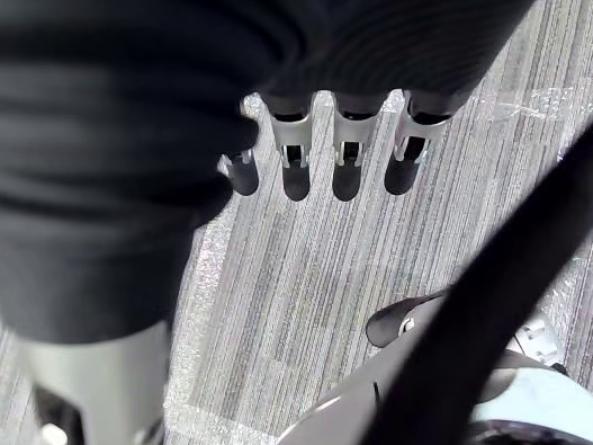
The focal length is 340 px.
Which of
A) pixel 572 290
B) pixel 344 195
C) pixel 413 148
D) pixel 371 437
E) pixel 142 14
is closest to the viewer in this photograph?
pixel 142 14

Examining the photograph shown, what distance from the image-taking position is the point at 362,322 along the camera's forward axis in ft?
1.76

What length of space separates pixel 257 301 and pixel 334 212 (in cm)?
20.2

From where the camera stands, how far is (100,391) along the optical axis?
0.06 metres

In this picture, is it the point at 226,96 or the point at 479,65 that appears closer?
the point at 226,96

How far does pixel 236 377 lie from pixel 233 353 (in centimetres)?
4.2

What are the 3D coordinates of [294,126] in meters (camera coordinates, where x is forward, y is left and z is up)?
(0.139, 0.001, 0.038)

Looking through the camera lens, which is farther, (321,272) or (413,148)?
(321,272)

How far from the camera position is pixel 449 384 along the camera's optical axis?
70mm

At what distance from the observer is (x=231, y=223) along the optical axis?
60.4 centimetres

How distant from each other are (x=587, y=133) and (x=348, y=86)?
0.13 m

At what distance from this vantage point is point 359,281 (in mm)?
546

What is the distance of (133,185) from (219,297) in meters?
0.57

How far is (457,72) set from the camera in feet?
0.28

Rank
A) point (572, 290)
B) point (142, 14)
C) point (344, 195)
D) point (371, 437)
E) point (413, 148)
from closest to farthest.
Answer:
point (142, 14), point (371, 437), point (413, 148), point (344, 195), point (572, 290)

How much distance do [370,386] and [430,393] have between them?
3.7cm

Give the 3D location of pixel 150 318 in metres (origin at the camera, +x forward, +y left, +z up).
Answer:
(0.059, 0.026, -0.017)

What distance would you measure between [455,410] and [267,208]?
535mm

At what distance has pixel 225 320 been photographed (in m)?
0.58

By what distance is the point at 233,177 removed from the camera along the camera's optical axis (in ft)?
0.53

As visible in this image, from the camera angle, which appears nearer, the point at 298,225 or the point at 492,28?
the point at 492,28

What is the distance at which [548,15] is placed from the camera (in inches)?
21.84

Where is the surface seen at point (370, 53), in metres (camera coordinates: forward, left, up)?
(0.076, -0.016, 0.036)
